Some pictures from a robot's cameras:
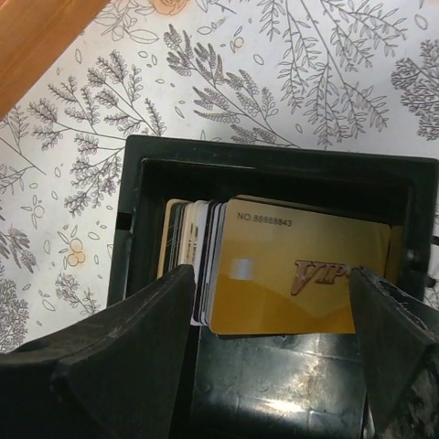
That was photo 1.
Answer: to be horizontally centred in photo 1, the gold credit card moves left.
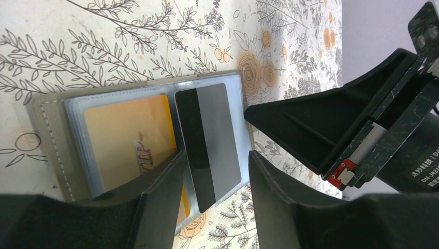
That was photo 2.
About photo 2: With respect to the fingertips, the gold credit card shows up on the left side of the frame.
